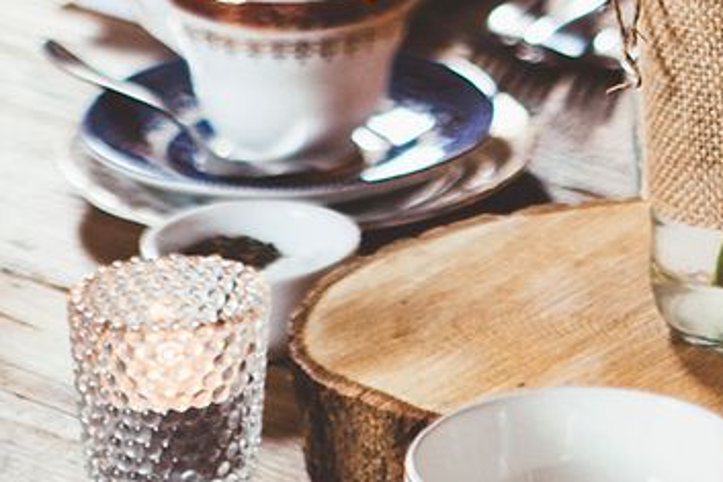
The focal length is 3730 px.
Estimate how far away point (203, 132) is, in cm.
139.7
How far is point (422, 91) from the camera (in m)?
1.448
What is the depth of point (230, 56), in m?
1.349
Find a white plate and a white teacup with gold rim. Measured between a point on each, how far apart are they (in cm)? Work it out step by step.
White plate: at (367, 214), depth: about 135.7 cm
White teacup with gold rim: at (592, 472), depth: about 107.9 cm
Offset across the image: about 10.7 cm
Depth offset = 135.7 - 107.9 = 27.8 cm
Straight-line distance = sqrt(offset across the image^2 + depth offset^2) = sqrt(10.7^2 + 27.8^2) = 29.8 cm
